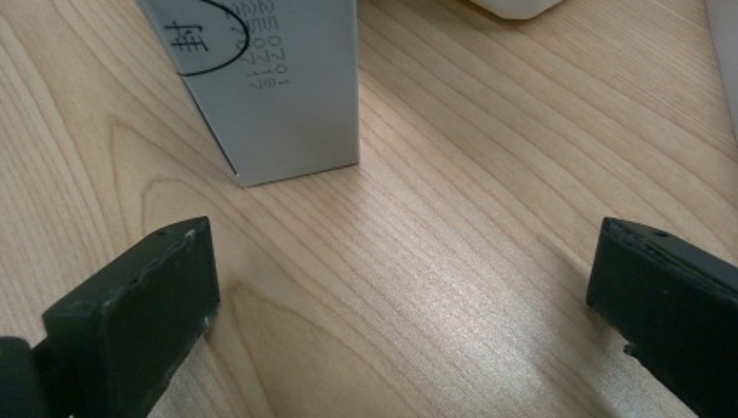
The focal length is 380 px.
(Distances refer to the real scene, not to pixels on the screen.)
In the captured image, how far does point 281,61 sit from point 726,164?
0.439 feet

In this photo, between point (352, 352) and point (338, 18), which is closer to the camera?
point (338, 18)

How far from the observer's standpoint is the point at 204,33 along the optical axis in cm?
6.8

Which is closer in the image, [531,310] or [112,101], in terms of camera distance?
[531,310]

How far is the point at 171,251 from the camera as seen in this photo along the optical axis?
0.224 feet

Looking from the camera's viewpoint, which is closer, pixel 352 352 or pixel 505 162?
pixel 352 352

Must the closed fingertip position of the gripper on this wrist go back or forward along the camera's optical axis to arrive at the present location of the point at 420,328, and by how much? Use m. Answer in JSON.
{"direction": "back", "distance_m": 0.018}

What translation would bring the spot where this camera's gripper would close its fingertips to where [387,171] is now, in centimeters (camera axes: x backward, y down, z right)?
(-0.2, -1.8, -0.3)

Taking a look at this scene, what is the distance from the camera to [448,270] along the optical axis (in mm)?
101

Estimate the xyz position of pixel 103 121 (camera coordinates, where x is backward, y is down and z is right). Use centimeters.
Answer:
(-12.4, -2.9, -8.8)

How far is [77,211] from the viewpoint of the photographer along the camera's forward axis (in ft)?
0.36

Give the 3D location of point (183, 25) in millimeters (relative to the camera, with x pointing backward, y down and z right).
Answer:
(-65, -32, -32)

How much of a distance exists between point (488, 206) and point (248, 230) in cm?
6.9

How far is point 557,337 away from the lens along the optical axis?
0.09 meters

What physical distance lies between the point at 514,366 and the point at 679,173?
0.08 meters

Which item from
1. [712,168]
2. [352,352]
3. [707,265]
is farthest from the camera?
[712,168]

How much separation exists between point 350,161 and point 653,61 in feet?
0.38

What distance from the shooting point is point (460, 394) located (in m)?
0.09

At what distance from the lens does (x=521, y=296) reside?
98 mm

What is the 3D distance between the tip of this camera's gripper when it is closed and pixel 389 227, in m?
0.007

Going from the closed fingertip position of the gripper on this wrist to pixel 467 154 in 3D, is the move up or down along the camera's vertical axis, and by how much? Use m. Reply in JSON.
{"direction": "up", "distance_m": 0.023}

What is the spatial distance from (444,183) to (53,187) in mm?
118

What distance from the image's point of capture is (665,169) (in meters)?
0.11

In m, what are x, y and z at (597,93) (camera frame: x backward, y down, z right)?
(-0.128, -0.039, 0.078)

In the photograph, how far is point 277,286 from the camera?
0.10m

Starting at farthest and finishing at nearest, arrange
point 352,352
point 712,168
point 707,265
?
point 712,168
point 352,352
point 707,265

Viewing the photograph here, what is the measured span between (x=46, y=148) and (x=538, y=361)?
0.515 ft
